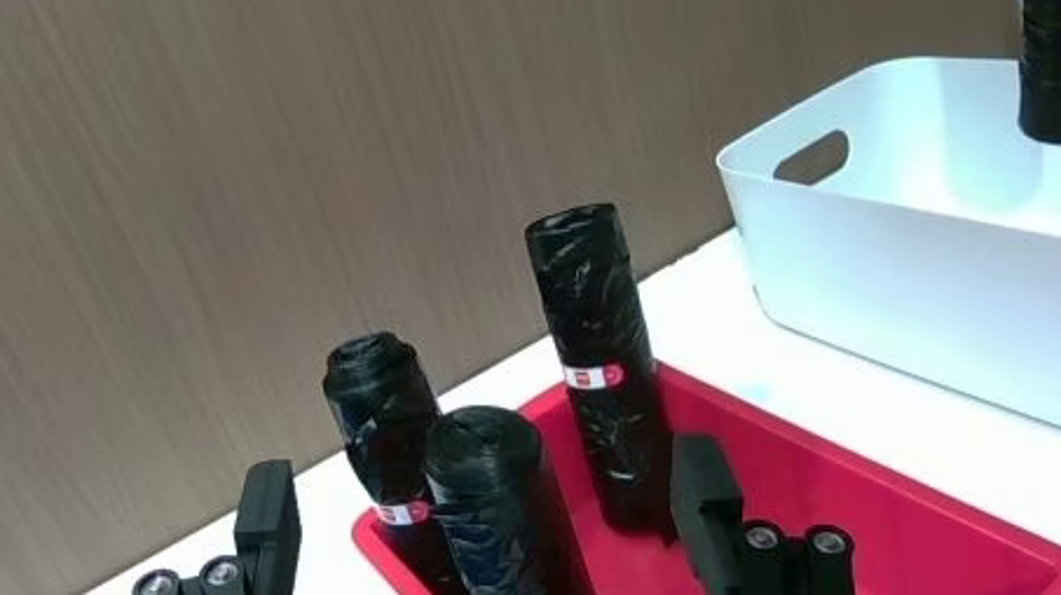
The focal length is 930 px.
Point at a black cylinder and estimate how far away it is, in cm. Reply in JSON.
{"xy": [579, 256], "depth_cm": 42.4}
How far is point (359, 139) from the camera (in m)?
0.58
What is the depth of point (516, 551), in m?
0.30
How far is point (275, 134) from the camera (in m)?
0.56
